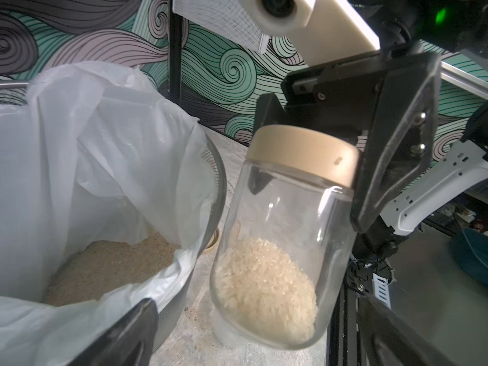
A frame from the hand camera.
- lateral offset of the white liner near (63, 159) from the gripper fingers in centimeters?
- 22.8 centimetres left.
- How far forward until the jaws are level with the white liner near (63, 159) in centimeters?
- 16.6 centimetres.
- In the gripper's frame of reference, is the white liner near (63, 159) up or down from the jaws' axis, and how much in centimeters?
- 0.7 centimetres up.
